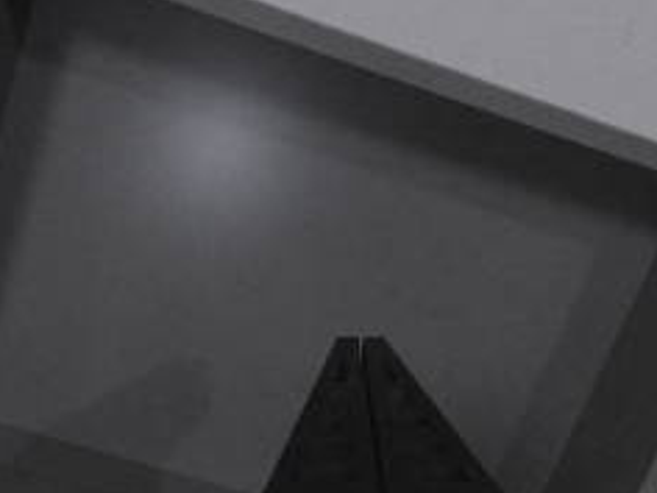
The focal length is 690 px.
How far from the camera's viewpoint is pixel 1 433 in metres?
0.204

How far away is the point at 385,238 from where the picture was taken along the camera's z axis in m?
0.194

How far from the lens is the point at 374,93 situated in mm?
180

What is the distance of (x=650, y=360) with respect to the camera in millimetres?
192

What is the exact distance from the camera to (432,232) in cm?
19.4

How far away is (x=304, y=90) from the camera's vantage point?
17.8 centimetres

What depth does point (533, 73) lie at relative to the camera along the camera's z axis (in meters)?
0.183

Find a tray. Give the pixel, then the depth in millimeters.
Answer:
(246, 229), 191 millimeters

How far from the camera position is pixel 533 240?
19.7 centimetres
